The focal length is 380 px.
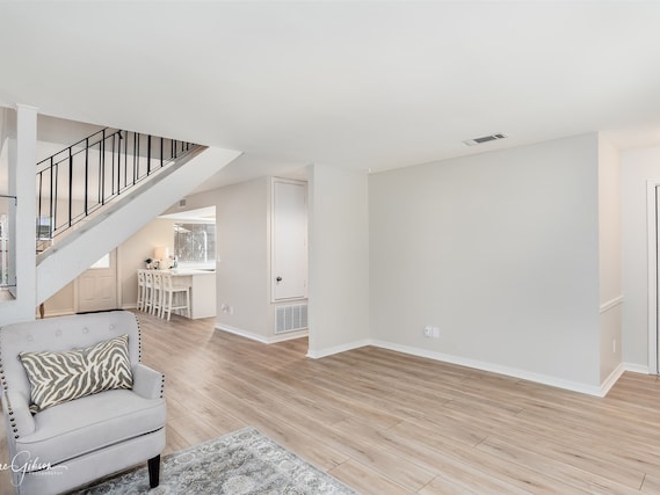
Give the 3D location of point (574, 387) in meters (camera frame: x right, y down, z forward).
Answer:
(2.35, 1.35, 3.69)

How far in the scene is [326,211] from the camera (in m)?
4.99

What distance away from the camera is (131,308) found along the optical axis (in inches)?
341

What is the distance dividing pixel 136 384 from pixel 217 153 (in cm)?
258

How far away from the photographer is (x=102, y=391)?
2.35 metres

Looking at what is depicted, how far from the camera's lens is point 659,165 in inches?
162

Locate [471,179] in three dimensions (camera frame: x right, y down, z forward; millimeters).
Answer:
(1646, -797, 4453)

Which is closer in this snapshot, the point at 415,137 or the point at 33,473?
the point at 33,473

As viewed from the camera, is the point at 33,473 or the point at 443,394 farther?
the point at 443,394

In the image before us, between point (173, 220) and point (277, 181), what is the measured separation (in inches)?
197

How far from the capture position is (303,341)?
18.6 ft

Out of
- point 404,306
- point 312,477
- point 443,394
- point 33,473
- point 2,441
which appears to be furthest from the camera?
point 404,306

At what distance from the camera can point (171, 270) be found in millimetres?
7712

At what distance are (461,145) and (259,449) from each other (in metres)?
3.43

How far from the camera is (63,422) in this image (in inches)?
76.5

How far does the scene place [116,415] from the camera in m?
2.04

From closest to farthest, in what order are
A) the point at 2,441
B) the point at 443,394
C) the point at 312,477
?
the point at 312,477, the point at 2,441, the point at 443,394

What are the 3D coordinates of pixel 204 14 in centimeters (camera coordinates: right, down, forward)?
(-59, -110, 177)

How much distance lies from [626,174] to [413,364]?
3208 mm

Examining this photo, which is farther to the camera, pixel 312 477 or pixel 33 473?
pixel 312 477

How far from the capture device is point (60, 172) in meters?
5.78

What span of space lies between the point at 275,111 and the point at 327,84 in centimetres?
67

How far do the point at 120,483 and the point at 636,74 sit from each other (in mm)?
4017
